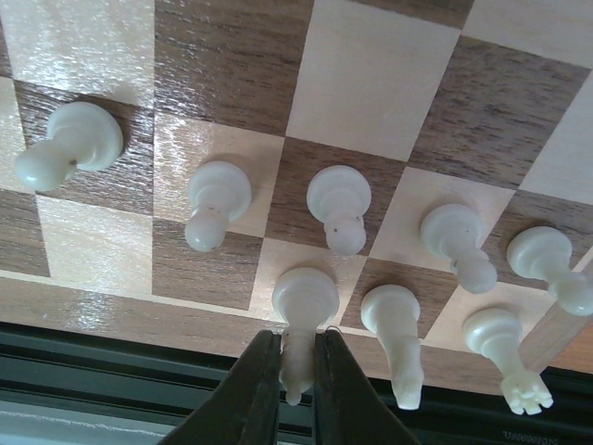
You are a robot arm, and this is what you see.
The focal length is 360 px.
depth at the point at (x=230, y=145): 8.7 centimetres
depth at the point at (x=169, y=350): 17.3 centimetres
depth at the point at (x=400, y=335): 9.8 centimetres
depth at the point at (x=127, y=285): 11.2 centimetres
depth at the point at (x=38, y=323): 12.2 centimetres
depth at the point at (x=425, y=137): 8.6 centimetres
